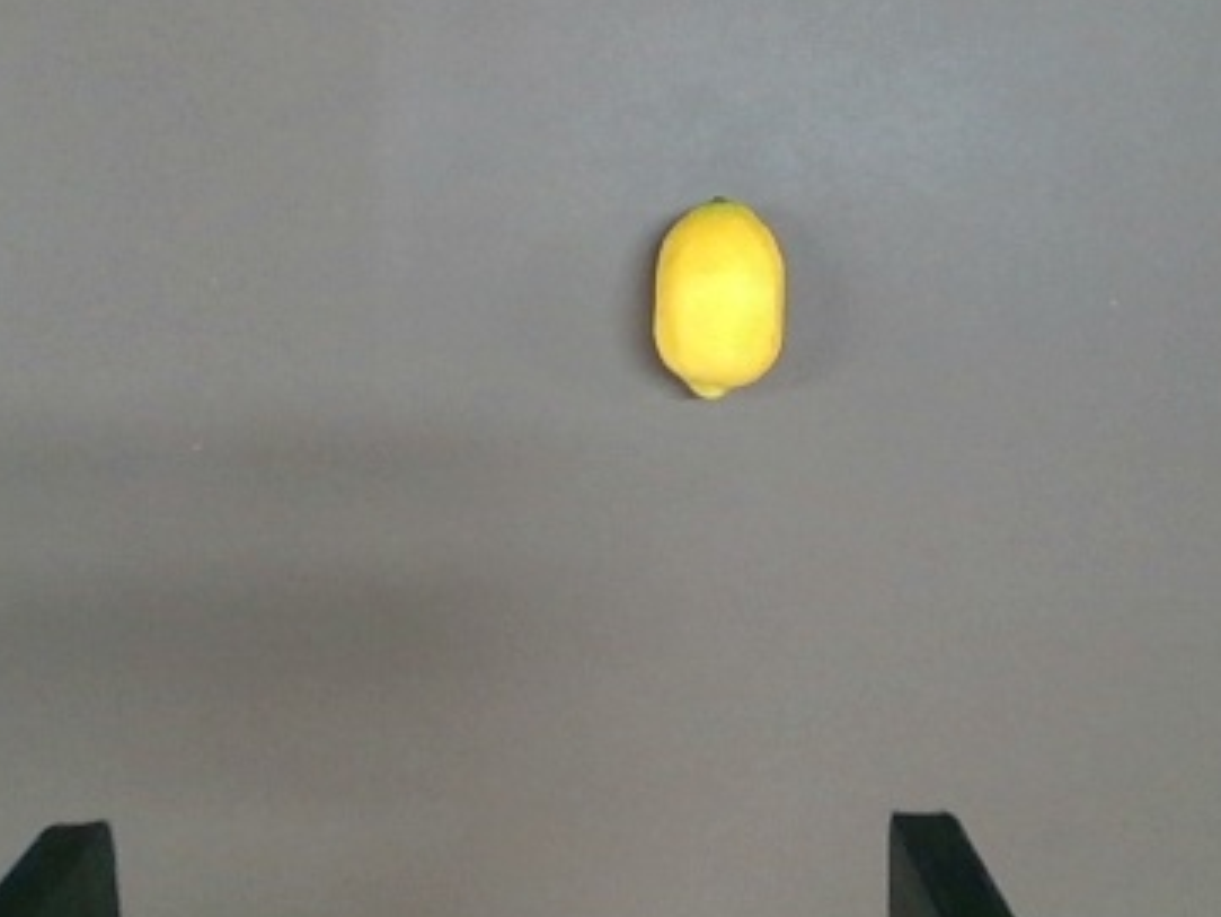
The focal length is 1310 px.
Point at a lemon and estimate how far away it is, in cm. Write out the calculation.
Pixel: (722, 265)
Endpoints: (718, 197), (718, 397)
Apparent size = 397 − 197 = 200 px
Physical size ≈ 9.2 cm
Distance from the camera = focal length × physical size / apparent size = 1310 × 9.2 / 200 = 60.3 cm
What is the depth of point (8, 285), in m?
0.64
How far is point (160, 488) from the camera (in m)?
0.65
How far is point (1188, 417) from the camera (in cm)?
65.1
